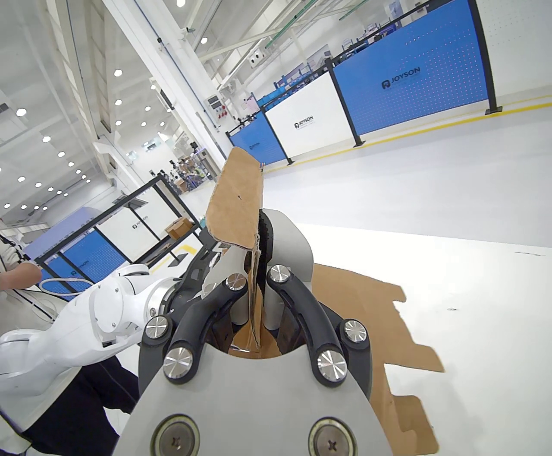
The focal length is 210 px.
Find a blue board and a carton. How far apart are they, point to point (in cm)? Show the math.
Blue board: at (426, 68), depth ≈ 187.7 cm
Carton: at (363, 298), depth ≈ 37.1 cm
Difference across the image ≈ 212.1 cm
Depth difference = 187.7 − 37.1 = 150.6 cm
Total distance = √(difference across the image² + depth difference²) = √(212.1² + 150.6²) = 260.1 cm
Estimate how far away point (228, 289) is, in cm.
8.5
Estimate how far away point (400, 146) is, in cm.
222.4
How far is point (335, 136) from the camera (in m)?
2.981
